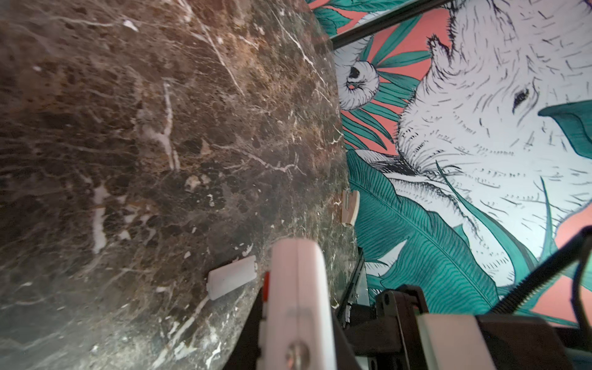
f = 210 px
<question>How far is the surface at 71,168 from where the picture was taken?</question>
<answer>12.3 cm</answer>
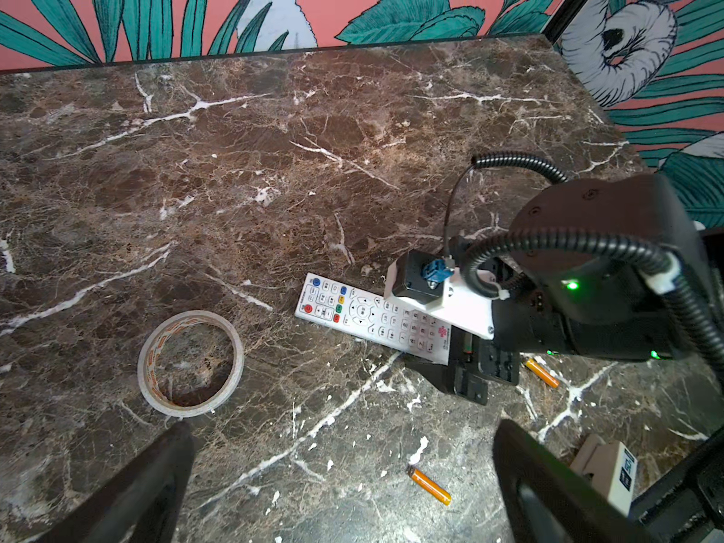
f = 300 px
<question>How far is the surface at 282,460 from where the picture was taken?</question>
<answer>29.2 cm</answer>
